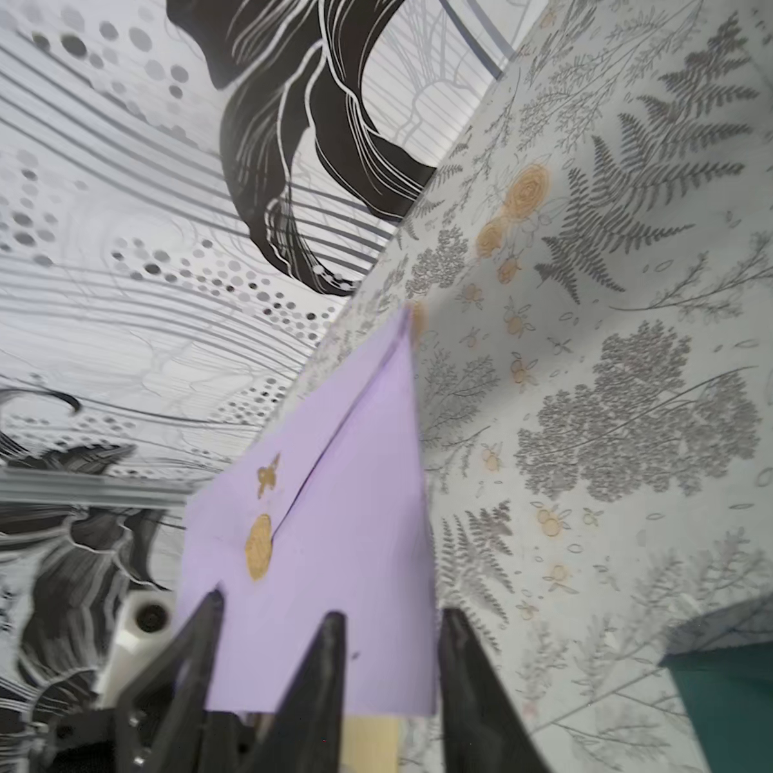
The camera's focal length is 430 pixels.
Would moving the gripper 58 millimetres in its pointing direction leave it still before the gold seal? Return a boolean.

true

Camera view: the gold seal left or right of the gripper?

left

